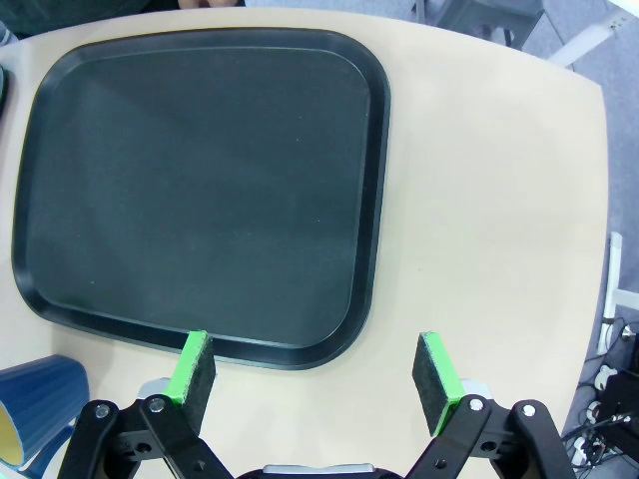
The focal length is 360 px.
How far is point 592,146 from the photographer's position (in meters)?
0.27

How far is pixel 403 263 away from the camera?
0.917 feet

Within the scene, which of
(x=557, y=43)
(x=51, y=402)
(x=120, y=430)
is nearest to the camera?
(x=120, y=430)

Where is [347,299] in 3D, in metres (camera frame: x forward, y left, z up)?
(0.275, -0.021, -0.041)

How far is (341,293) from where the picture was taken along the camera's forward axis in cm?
27.5

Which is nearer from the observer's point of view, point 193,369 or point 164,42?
point 193,369

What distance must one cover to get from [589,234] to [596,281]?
0.157 feet

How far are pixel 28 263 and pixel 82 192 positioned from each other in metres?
0.10

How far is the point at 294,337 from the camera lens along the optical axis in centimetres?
27.7

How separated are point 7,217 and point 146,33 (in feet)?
0.80

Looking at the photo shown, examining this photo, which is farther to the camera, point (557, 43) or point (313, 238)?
point (557, 43)

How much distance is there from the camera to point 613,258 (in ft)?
3.50

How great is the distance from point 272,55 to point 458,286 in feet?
0.81

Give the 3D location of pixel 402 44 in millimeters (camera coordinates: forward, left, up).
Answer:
(273, -71, 175)

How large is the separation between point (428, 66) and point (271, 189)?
17.1 centimetres

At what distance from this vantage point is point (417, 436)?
0.28 metres

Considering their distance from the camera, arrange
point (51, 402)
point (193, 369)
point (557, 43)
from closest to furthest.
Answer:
point (193, 369) → point (51, 402) → point (557, 43)

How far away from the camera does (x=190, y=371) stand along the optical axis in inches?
4.83

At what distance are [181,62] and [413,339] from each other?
12.19 inches

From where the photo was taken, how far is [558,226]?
0.28m

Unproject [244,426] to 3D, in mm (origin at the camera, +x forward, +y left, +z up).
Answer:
(286, 67, -158)

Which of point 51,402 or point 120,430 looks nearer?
point 120,430

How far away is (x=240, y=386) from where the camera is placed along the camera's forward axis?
28.5 centimetres
